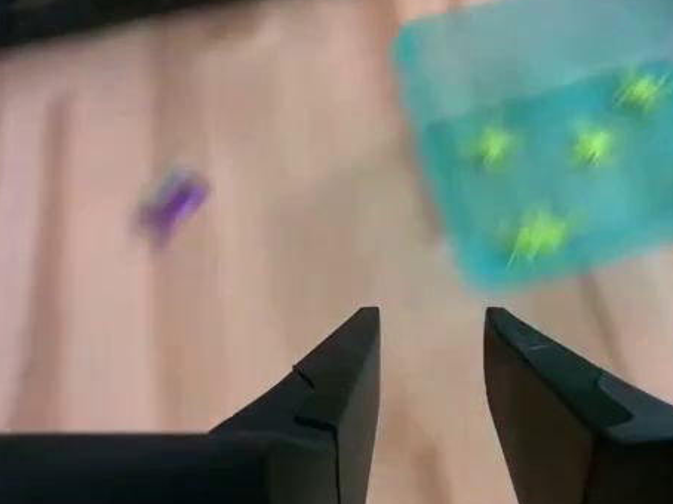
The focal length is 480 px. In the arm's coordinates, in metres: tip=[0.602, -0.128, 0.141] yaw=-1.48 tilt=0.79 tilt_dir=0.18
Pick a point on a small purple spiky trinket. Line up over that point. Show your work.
Small purple spiky trinket: at (180, 196)
Going straight down, the gripper lands at: (444, 405)
Offset right in the picture ≈ -0.144 m
Offset up in the picture ≈ 0.114 m
Picture right, in the arm's axes = (cos(yaw), sin(yaw)) = (cos(-1.48), sin(-1.48)) = (0.091, -0.996)
Picture up, in the arm's axes = (-sin(yaw), cos(yaw)) = (0.996, 0.091)
Move = offset right × picture right + offset up × picture up = -0.144 × (0.091, -0.996) + 0.114 × (0.996, 0.091) = (0.100, 0.154) m
Goal = tip + move = (0.602, -0.128) + (0.100, 0.154) = (0.702, 0.026) m
Distance to move = √(0.100² + 0.154²) = 0.184 m
Lined up already (within 0.02 m)? 0.184 ≥ 0.02, so no
